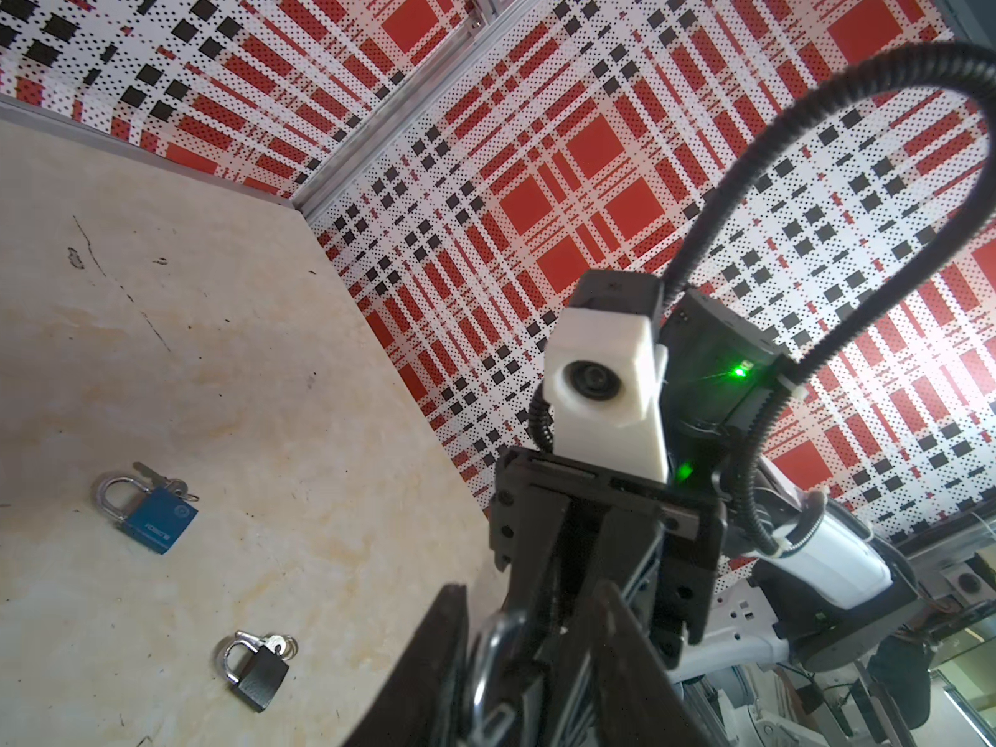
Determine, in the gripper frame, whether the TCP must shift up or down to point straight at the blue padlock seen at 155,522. down
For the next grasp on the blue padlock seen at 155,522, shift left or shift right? left
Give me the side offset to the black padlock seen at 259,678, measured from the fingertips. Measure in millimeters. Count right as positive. -201
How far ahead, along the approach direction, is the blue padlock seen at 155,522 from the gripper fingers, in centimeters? 17.3
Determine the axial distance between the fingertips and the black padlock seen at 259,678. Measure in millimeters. 127
